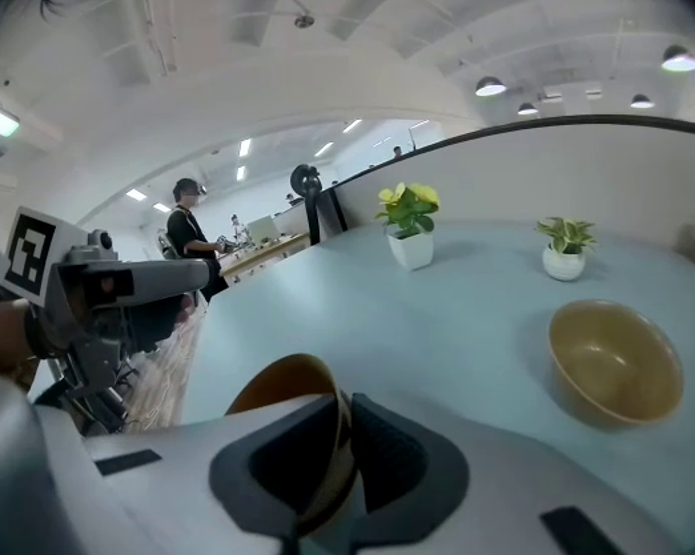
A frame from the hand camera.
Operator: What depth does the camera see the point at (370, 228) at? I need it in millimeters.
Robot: The camera is 879 mm from the point at (370, 228).
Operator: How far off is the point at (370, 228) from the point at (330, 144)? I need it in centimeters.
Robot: Roughly 495.0 cm in a straight line.
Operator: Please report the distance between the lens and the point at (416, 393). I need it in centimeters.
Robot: 15.5 cm.
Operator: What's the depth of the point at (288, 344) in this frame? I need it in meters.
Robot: 0.283 m from the camera.
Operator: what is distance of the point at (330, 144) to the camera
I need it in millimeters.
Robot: Roughly 4647 mm.
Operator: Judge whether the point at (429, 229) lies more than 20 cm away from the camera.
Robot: yes
